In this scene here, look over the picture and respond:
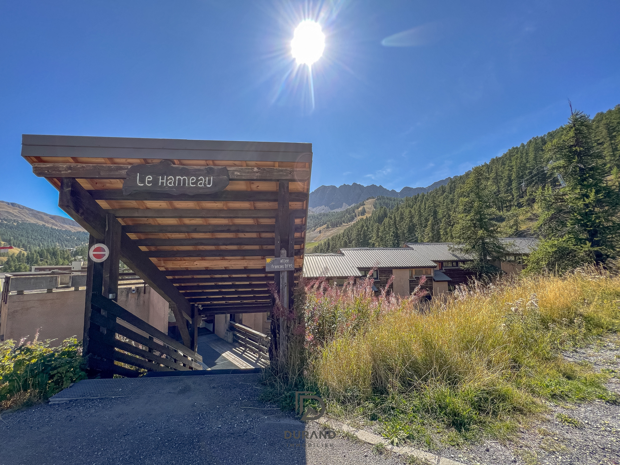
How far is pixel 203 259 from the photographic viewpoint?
5.84 m

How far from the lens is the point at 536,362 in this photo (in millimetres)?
3303

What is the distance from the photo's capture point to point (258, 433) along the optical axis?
2.50m

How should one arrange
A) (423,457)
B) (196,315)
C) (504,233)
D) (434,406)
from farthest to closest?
(504,233)
(196,315)
(434,406)
(423,457)

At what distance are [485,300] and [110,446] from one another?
18.1 feet

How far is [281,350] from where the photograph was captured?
3.61m

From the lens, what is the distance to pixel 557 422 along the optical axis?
7.82 ft

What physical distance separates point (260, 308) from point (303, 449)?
736cm

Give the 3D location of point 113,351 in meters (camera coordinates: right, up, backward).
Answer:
(-3.26, -1.97, -4.30)

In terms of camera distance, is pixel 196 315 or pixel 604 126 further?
pixel 604 126

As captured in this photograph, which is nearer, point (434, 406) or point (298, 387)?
point (434, 406)

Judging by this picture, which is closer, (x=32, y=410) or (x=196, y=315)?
(x=32, y=410)

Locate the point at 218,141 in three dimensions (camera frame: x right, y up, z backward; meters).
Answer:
(-1.26, 1.24, -3.55)

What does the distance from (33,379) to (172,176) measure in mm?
3185

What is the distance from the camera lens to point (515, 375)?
3.06 meters

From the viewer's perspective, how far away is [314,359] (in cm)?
344

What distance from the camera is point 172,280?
6551 mm

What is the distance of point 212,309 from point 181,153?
6603mm

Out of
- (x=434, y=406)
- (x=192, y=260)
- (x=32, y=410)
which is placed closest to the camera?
(x=434, y=406)

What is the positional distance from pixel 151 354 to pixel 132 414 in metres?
2.97

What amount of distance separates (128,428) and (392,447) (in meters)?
2.62

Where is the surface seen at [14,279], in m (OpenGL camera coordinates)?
(-8.69, -1.39, -7.62)

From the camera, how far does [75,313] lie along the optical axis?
8.45 metres
